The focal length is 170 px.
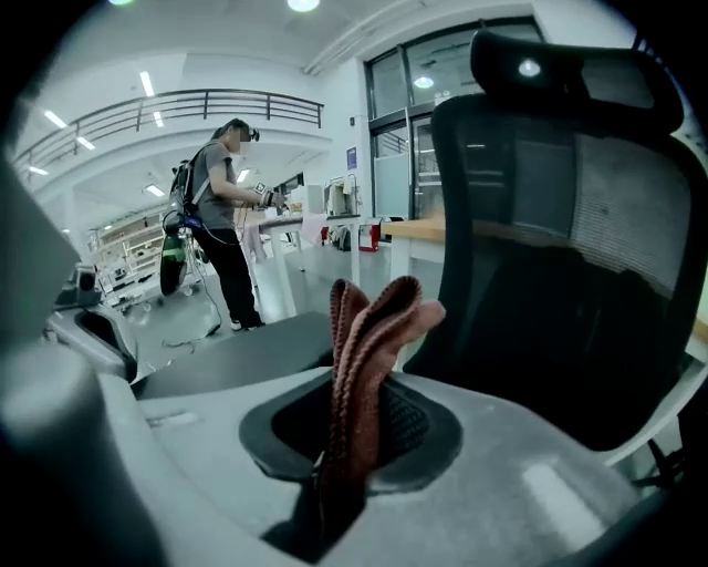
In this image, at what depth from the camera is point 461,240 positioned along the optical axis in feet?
0.66

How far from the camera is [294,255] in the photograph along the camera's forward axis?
10.497 feet

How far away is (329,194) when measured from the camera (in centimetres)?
326.2

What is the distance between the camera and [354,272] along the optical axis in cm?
156.1

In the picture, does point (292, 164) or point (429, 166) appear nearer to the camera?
point (429, 166)

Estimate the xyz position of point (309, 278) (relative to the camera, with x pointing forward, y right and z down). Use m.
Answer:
(2.073, -0.581, -0.102)

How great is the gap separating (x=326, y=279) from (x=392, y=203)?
7.128ft

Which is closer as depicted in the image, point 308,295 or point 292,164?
point 308,295

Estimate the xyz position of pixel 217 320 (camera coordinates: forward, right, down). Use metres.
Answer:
(1.288, -1.280, 0.316)

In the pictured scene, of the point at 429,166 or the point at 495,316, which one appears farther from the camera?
the point at 429,166

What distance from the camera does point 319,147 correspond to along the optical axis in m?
3.09

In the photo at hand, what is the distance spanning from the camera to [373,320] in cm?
9.2

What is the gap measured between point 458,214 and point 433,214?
2909mm

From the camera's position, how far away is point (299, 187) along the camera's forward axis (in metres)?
3.87

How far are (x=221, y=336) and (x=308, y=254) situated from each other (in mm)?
2357

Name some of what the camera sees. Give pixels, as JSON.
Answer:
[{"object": "folded reddish-brown cloth", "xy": [371, 332]}, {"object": "black mesh office chair", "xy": [553, 209]}]

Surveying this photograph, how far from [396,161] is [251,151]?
296.2cm

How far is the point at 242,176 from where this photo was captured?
12.074 ft
